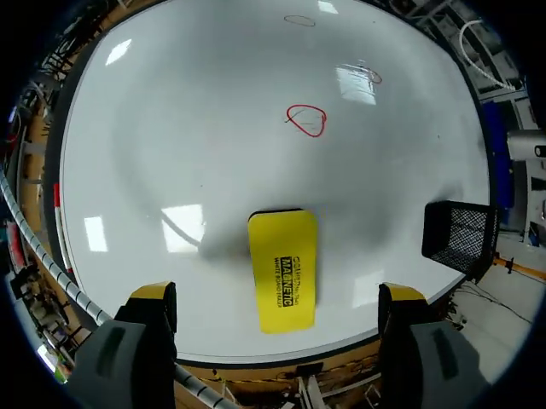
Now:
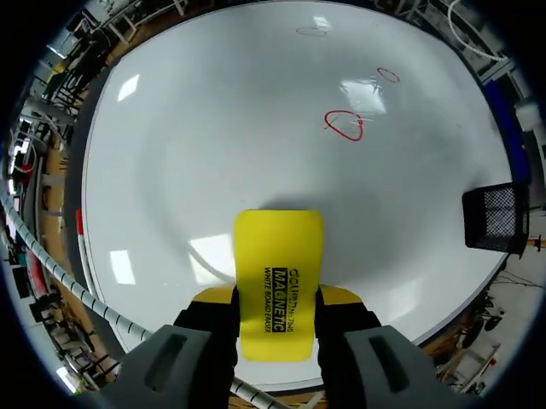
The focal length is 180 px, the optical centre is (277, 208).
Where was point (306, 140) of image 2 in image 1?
[262, 131]
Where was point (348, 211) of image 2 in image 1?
[293, 204]
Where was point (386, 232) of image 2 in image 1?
[331, 228]
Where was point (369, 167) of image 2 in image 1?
[322, 164]
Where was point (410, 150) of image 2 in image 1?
[373, 152]
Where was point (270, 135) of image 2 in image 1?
[228, 123]
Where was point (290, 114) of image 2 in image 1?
[251, 104]
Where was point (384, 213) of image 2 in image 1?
[331, 210]
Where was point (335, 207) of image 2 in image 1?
[280, 199]
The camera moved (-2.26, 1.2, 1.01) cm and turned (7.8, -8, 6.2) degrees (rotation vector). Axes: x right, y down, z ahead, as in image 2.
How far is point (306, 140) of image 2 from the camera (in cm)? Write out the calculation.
Match in image 1: (262, 131)
Lens distortion: too large to triangulate
Depth by eye ≈ 14.1 cm
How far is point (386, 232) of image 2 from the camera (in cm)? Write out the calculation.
Match in image 1: (331, 228)
Lens distortion: too large to triangulate
Depth by eye ≈ 13.5 cm
